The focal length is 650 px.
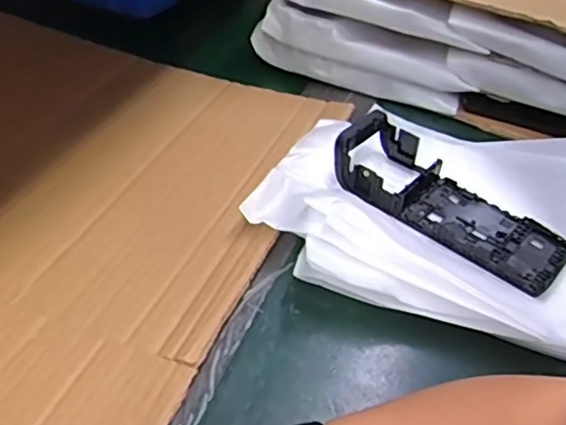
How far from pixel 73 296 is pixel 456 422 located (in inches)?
11.31

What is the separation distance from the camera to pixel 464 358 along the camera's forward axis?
0.486 m

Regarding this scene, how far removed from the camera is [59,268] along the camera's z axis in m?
0.512

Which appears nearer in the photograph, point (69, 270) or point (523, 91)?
point (69, 270)

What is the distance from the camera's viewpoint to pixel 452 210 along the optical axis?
578mm

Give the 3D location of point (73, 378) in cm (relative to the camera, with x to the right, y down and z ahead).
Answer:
(-13.5, 10.7, 42.4)

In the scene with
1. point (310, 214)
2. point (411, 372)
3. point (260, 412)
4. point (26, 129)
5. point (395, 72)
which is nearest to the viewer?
point (260, 412)

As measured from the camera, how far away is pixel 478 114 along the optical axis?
2.490ft

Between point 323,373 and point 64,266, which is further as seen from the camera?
point 64,266

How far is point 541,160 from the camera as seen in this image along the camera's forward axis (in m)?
0.579

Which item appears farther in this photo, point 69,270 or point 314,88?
point 314,88

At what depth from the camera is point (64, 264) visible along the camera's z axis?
1.691 feet

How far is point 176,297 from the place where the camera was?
0.487 metres

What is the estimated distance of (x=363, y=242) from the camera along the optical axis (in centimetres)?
50.3

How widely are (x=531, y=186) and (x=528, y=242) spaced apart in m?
0.064

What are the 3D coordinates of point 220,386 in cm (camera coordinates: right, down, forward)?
(-4.2, 11.7, 44.1)

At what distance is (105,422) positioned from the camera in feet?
1.306

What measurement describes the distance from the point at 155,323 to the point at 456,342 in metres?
0.223

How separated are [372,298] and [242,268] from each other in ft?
0.338

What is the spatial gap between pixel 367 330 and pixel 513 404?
147 mm

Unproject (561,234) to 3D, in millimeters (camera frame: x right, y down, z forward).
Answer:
(245, 20, 562)

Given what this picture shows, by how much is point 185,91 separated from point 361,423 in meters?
0.494

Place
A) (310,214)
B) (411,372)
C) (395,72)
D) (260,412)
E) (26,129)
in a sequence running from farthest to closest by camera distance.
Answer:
(395,72) > (26,129) > (310,214) > (411,372) > (260,412)
